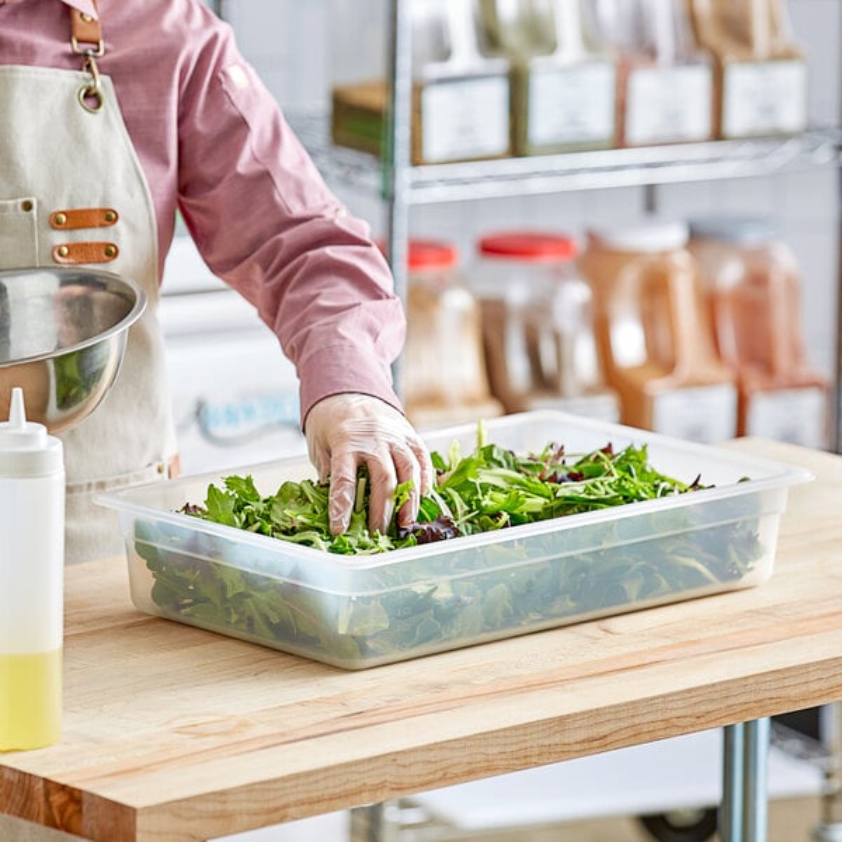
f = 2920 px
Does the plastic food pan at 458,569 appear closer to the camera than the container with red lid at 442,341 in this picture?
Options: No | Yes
Yes

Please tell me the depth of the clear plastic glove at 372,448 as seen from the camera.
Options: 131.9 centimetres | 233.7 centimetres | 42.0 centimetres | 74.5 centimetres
233.7 centimetres

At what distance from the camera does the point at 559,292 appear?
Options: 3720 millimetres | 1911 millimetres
3720 millimetres

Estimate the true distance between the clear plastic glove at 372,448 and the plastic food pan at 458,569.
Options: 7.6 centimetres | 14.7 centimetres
14.7 centimetres

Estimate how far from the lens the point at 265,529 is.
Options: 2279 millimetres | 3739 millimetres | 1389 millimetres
2279 millimetres

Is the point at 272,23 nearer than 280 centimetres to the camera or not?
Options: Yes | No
No

